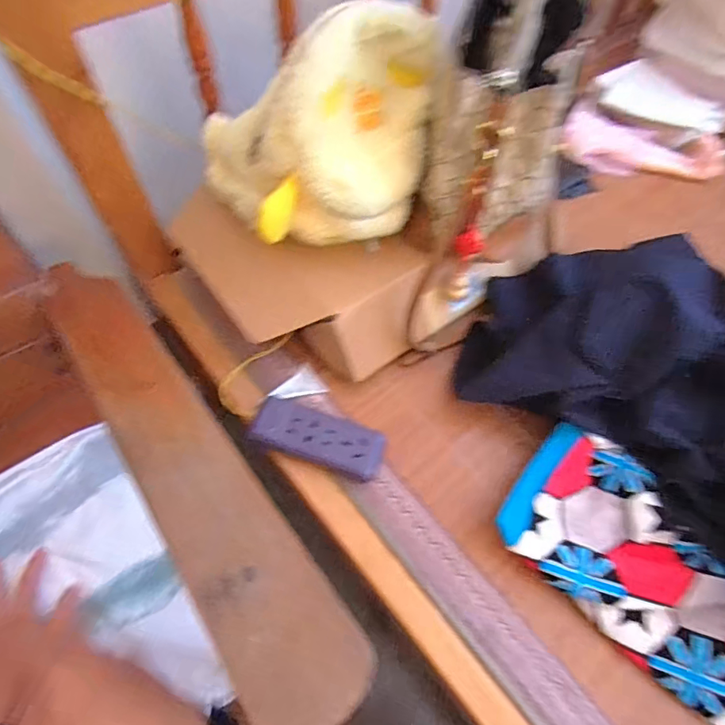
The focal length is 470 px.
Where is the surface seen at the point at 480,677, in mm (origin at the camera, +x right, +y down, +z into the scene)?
(100, 266, 398)

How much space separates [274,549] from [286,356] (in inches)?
11.37

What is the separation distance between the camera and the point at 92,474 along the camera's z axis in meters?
0.569

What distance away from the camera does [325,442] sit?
1.563 feet

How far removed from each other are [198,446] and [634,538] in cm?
38.6

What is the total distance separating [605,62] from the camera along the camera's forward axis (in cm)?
92.3

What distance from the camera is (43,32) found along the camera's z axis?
360mm

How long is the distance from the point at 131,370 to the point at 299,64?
29.5cm

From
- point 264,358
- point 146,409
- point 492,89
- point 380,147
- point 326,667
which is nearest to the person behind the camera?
point 326,667

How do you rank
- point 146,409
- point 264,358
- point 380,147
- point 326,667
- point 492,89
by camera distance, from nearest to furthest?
point 326,667 → point 146,409 → point 492,89 → point 380,147 → point 264,358

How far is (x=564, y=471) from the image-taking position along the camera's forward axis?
1.508 feet

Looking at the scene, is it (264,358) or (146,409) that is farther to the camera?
(264,358)

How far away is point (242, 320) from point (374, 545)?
26.4 cm

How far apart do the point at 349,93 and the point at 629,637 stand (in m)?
0.541

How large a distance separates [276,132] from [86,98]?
0.165 m

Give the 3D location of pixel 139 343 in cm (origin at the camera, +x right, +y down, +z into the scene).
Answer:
(-19.6, -1.7, 41.4)

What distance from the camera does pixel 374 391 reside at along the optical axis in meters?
0.532

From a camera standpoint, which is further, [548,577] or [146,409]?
[548,577]

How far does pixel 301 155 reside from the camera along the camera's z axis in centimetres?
41.7

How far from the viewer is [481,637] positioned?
0.413 m

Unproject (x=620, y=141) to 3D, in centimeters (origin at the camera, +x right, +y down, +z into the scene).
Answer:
(40.1, -34.3, 73.2)

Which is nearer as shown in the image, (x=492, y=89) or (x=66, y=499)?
(x=492, y=89)

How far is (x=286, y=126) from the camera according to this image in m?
0.409
